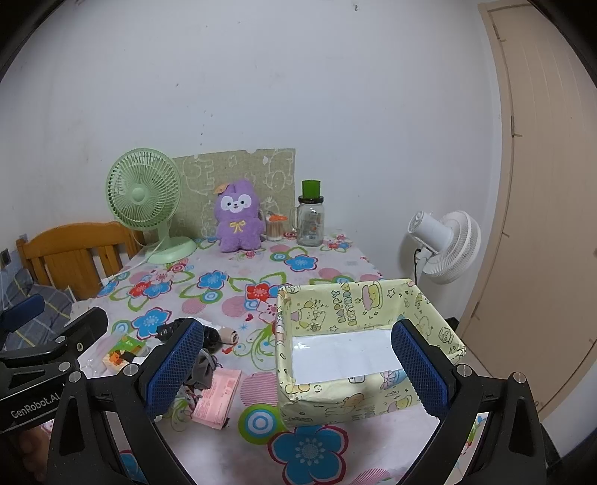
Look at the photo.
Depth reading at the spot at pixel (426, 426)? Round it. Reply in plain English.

Somewhere near 18 cm.

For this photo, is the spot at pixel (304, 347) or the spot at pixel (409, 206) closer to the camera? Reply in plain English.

The spot at pixel (304, 347).

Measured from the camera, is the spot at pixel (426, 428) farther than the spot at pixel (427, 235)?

No

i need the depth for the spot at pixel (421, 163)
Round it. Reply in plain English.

The camera is 76 cm from the spot at pixel (421, 163).

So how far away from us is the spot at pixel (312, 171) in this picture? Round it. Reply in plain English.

Close to 73 cm.

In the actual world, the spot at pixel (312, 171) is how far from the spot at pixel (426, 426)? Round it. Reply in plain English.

My estimate is 73 cm.

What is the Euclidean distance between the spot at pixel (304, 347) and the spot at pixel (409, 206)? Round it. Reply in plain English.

They're about 75 cm apart.

